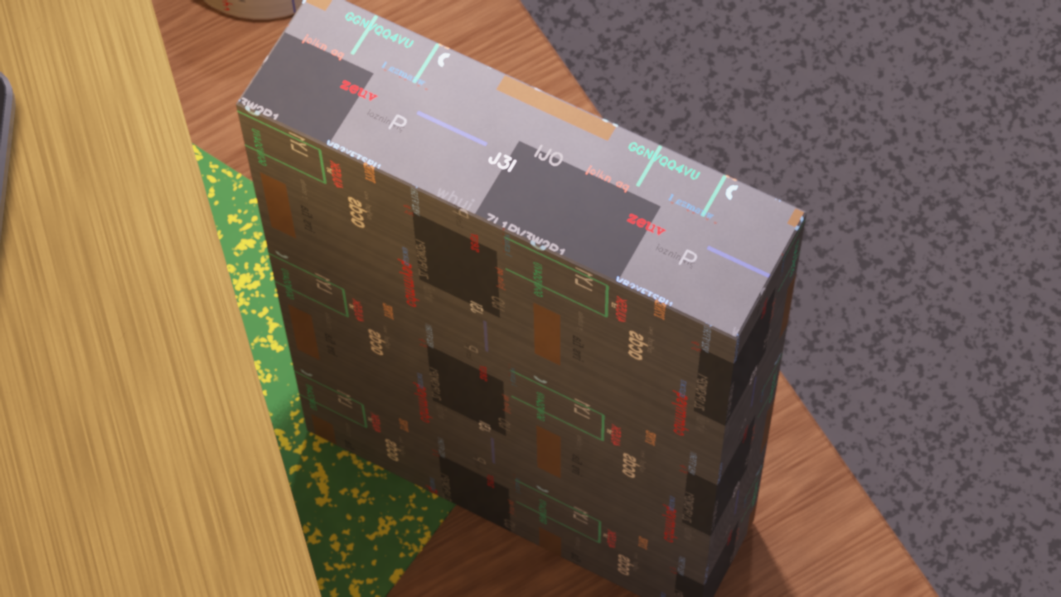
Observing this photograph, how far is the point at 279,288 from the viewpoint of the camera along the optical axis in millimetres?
1092

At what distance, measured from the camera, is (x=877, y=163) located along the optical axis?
1981mm

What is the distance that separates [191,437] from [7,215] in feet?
0.294

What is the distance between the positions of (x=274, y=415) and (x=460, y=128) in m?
0.309

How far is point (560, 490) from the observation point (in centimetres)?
112.7

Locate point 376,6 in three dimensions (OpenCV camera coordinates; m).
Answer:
(-0.073, -0.139, 1.320)

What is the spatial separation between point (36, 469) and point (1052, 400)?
1.234 metres

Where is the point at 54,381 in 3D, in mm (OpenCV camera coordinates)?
(-134, 23, 782)

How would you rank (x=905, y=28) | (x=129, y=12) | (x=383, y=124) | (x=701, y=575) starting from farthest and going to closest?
1. (x=905, y=28)
2. (x=701, y=575)
3. (x=383, y=124)
4. (x=129, y=12)

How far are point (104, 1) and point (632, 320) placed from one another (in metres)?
0.220

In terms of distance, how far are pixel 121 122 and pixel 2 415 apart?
0.097 metres

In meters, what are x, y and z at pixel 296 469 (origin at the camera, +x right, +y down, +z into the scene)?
(-0.102, 0.075, 1.218)

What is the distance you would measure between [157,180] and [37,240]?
0.039 metres

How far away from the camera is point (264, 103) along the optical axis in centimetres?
96.0

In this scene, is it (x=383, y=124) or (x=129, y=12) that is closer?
(x=129, y=12)

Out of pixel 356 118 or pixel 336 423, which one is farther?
pixel 336 423

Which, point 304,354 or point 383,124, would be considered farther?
point 304,354

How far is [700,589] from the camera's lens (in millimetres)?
1145

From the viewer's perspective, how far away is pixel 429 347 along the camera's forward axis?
3.495ft

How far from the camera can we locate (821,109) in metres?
2.000

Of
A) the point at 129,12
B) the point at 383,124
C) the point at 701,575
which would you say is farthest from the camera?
the point at 701,575

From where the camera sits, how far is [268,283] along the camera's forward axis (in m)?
1.256

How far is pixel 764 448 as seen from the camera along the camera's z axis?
1.125 metres
